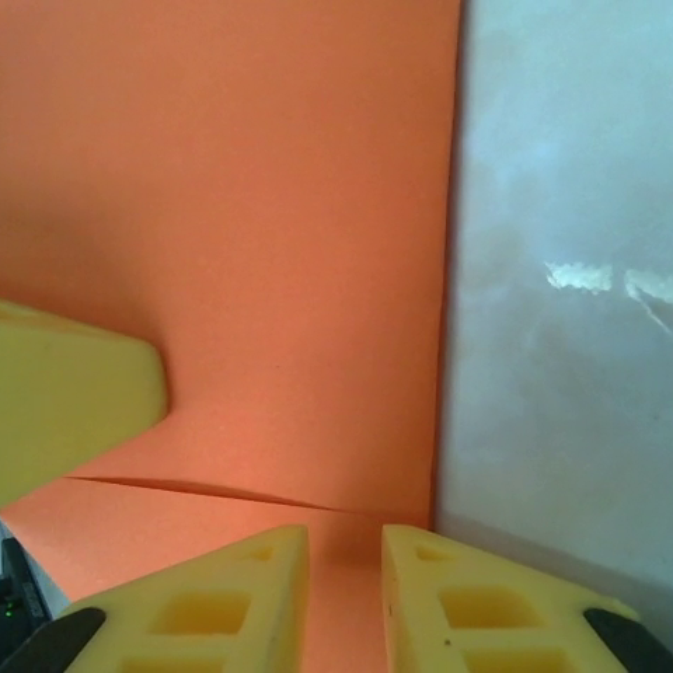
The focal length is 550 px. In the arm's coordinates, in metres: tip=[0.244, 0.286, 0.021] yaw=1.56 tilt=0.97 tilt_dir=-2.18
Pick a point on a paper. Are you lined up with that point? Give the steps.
Paper: at (247, 209)
Spot straight below the gripper: (373, 543)
Offset right in the image ≈ -0.018 m
Offset up in the image ≈ 0.061 m
Image right, in the arm's axes = (cos(yaw), sin(yaw)) = (cos(1.56), sin(1.56)) = (0.011, 1.000)
Image up, in the arm's axes = (-sin(yaw), cos(yaw)) = (-1.000, 0.011)
Move = offset right · image right + offset up · image up = -0.018 · (0.011, 1.000) + 0.061 · (-1.000, 0.011) = (-0.061, -0.017) m
Goal = tip + move = (0.244, 0.286) + (-0.061, -0.017) = (0.183, 0.269) m
Length of the move = √((-0.061)² + (-0.017)²) = 0.063 m
Lined up (within 0.02 m)? 0.063 ≥ 0.02, so no
